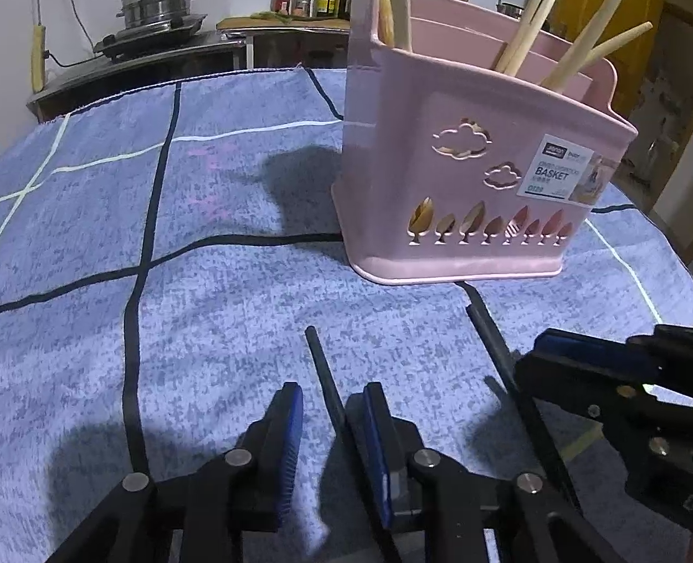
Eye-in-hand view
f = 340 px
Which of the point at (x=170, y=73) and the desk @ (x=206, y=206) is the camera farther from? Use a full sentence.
Looking at the point at (x=170, y=73) and the desk @ (x=206, y=206), the one further back is the point at (x=170, y=73).

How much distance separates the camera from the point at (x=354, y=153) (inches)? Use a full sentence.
Along the camera's viewing axis, the point at (x=354, y=153) is 6.5 inches out.

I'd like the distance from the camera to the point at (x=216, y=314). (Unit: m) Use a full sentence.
From where the picture was taken, the point at (x=216, y=314) is about 0.140 metres away.

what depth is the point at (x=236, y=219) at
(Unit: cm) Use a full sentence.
The camera is separated from the point at (x=236, y=219) by 18.6 centimetres.

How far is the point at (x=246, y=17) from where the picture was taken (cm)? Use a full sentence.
The point at (x=246, y=17) lies at roughly 84.4 centimetres from the camera.

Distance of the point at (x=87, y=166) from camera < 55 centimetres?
yes

